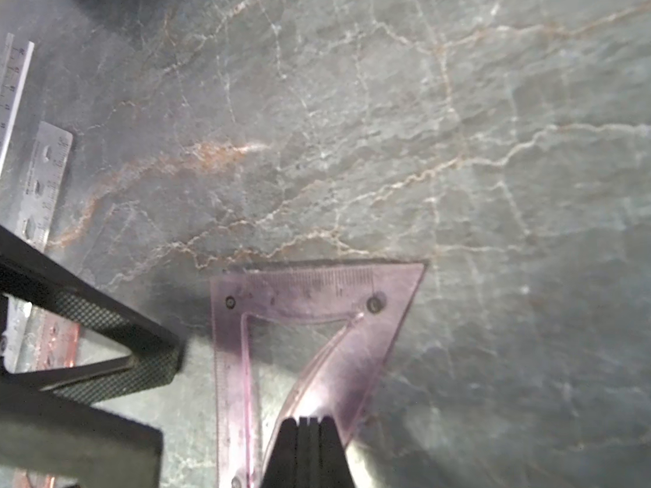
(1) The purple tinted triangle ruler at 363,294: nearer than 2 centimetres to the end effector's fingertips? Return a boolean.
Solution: False
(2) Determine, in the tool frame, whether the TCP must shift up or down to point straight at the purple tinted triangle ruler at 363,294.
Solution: Up
